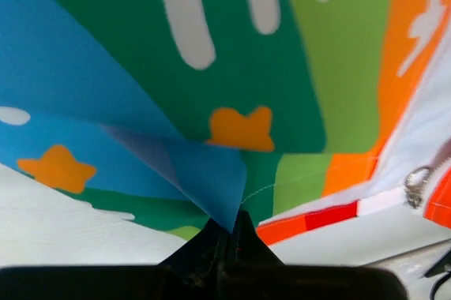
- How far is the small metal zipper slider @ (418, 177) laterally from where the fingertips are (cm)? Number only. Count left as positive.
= -13.1
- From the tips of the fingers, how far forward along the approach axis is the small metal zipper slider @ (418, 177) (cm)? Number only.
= 6.3
